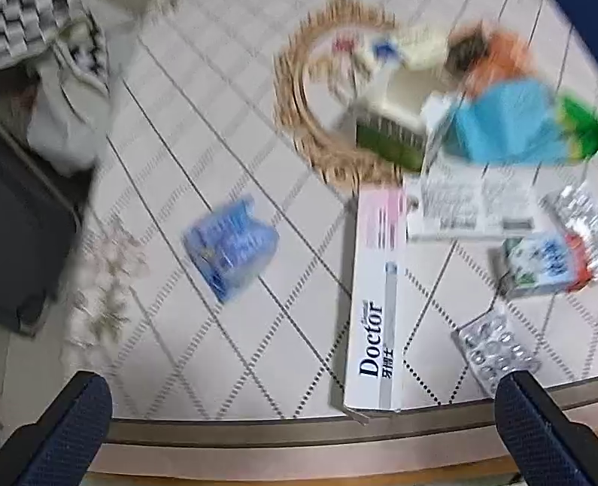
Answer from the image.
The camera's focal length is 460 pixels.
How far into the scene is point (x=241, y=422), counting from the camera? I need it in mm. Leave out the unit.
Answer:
370
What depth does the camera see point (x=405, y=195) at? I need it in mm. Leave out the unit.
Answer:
425
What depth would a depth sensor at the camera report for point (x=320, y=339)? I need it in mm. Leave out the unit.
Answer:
399
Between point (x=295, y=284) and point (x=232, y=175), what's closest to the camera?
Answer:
point (x=295, y=284)
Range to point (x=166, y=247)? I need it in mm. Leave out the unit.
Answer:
456
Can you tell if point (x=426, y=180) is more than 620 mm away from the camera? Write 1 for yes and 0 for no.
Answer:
0
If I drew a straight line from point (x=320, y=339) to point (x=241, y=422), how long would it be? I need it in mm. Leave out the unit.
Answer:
100
